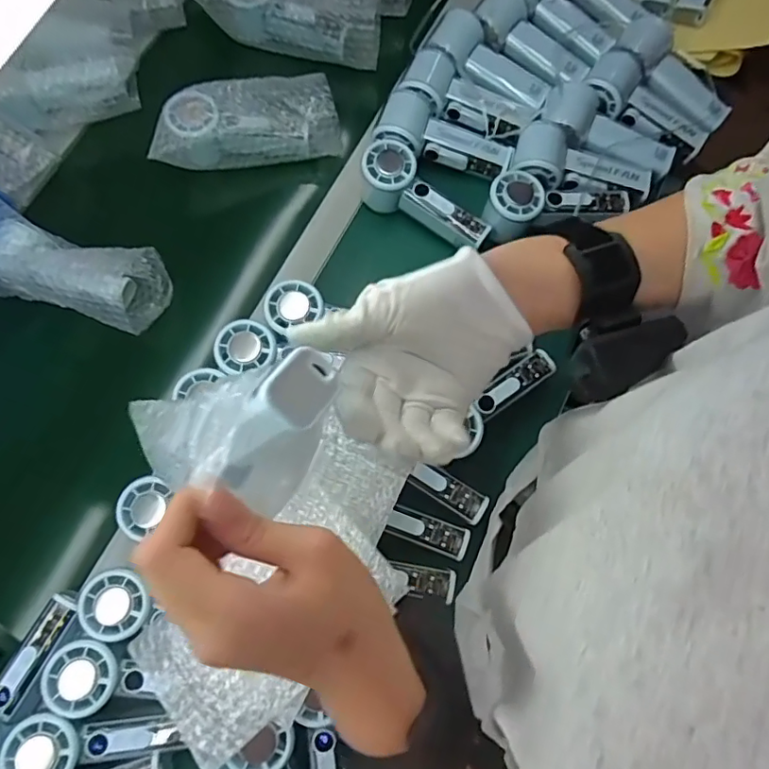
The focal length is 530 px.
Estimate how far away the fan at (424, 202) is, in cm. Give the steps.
Edge pixels: (370, 144), (476, 249)
Physical span ≈ 16.3 cm
Span in pixels = √((476 - 370)² + (249 - 144)²) = 149 px
Distance = focal length × physical span / span in pixels = 530 × 16.3 / 149 = 58.0 cm
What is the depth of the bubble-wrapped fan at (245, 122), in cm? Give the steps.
Edge pixels: (154, 130), (338, 116)
Physical span ≈ 20.6 cm
Span in pixels = √((338 - 154)² + (130 - 116)²) = 185 px
Distance = focal length × physical span / span in pixels = 530 × 20.6 / 185 = 59.0 cm
